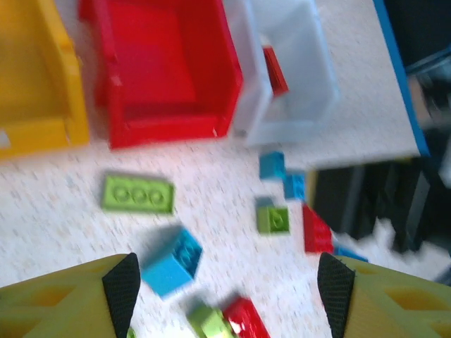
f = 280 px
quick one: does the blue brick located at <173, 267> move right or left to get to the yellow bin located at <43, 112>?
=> left
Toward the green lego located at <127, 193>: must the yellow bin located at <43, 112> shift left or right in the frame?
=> right
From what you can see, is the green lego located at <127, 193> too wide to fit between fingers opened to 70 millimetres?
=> no
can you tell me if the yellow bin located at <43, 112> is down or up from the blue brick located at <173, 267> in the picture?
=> up
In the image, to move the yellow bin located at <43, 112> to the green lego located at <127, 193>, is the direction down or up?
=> down
